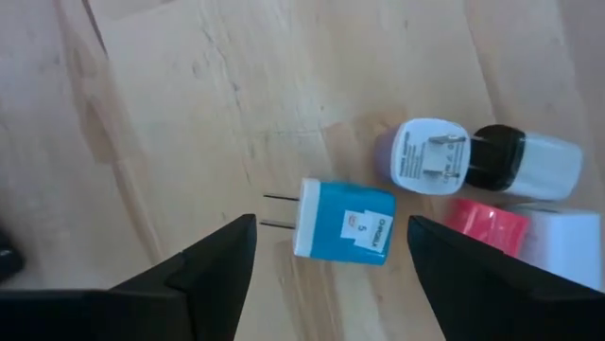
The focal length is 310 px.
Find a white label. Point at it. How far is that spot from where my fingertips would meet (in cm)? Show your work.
Where the fingertips would meet: at (333, 226), depth ≈ 11.0 cm
White label: at (372, 241), depth ≈ 13.0 cm
Forward = object depth − fingertip depth = 13.0 − 11.0 = 2.0 cm
Right of the fingertips ≈ 1.9 cm
Down from the fingertips ≈ 1.0 cm
Total distance = √(forward² + right² + down²) = √(2.0² + 1.9² + 1.0²) = 2.9 cm
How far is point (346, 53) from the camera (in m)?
0.180
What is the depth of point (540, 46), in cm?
18.5
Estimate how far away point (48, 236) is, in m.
0.171
